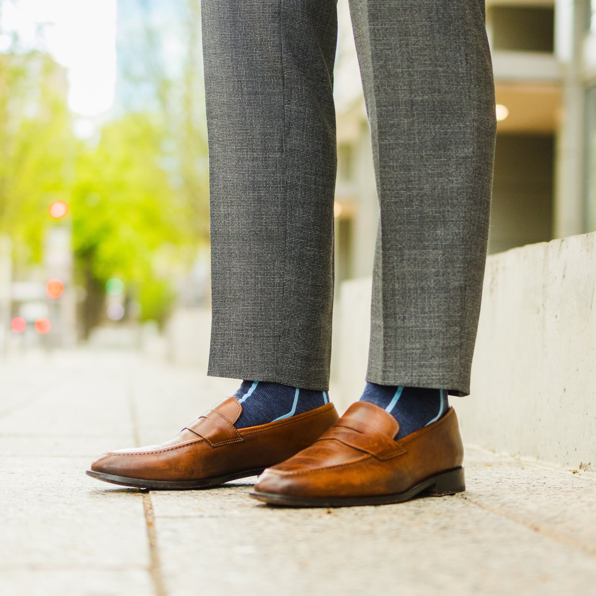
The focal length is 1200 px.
Question: Is the loafer sole seen at <426, 487> more distant from the camera than 300 cm?
Answer: No

Question: what depth is the navy blue sock seen at <274, 402> at
A rough figure will do.
Answer: I'd say 137 cm.

Question: From the camera's point of view, is the penny loafer seen at <214, 449> more than 300 cm away?
Answer: No

